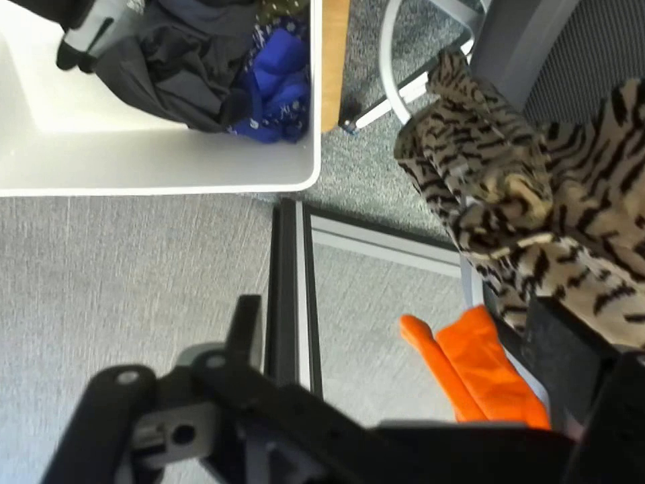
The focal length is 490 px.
Distance from camera: which is greater, the spot at pixel (381,415) or the spot at pixel (474,316)? the spot at pixel (381,415)
Compute the depth of the basket at (139,161) in camera coordinates. 0.574 meters
How much distance separates the camera from the spot at pixel (613,54)? 0.366 meters
Judging from the image, how far is the basket at (139,161) from the spot at pixel (87,446)? 0.536 meters
what is distance between the spot at pixel (613,54) and the spot at pixel (425,116) 0.136 meters
distance from camera to the spot at pixel (341,261)? 1.661 meters
Check if the spot at pixel (425,116) is closer to camera than the spot at pixel (323,407). Write 1 for yes and 0 for no. 0
From the spot at pixel (474,316), how far is the spot at pixel (323,407)? 0.268 meters
